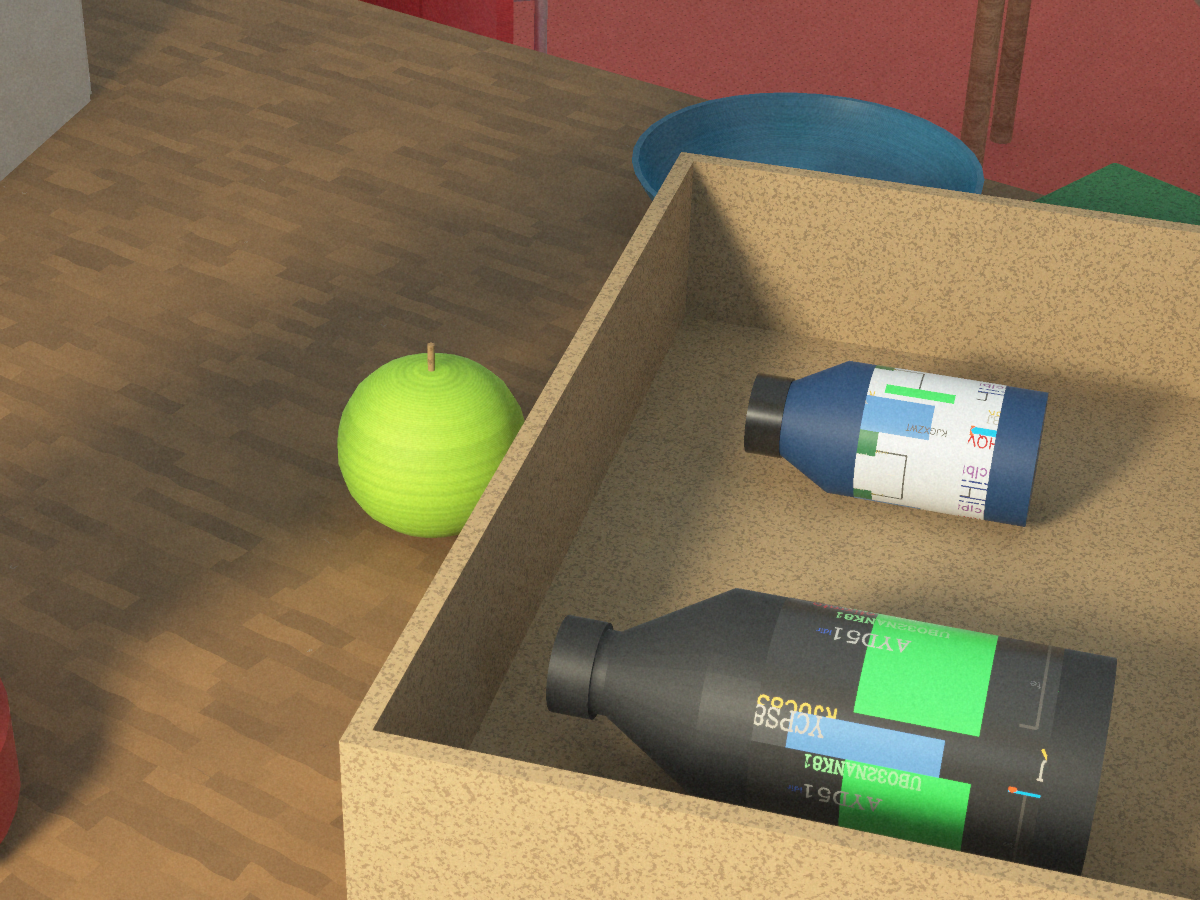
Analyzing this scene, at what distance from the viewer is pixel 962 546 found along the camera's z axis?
772 mm

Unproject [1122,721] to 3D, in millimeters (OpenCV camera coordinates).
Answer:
(168, 87, 693)

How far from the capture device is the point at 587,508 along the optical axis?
0.784 meters

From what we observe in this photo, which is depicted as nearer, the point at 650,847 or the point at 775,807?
the point at 650,847

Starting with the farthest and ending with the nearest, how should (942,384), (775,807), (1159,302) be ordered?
(1159,302)
(942,384)
(775,807)

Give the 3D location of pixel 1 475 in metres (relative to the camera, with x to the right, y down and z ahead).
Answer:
(-0.222, 0.009, 0.800)

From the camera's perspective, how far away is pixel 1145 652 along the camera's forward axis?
2.374 ft

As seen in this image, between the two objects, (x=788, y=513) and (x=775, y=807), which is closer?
(x=775, y=807)

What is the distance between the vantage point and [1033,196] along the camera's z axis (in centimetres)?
101.9

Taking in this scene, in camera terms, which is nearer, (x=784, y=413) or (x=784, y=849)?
(x=784, y=849)

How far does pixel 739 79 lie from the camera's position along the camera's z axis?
287.9cm

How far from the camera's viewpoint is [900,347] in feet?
2.910

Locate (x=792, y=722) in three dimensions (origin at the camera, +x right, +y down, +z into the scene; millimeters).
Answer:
(55, 77, 611)

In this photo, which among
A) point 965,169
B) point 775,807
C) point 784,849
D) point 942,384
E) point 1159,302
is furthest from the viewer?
point 965,169

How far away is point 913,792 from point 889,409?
194mm

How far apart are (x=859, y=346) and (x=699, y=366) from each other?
0.228ft

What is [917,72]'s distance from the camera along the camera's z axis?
114.75 inches

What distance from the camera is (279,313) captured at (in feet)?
2.974

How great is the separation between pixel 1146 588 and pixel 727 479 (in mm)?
157

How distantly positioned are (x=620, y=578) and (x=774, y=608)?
0.416ft

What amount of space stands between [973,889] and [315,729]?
237 millimetres

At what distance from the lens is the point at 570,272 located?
944mm

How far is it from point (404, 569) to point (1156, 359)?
31.7 centimetres
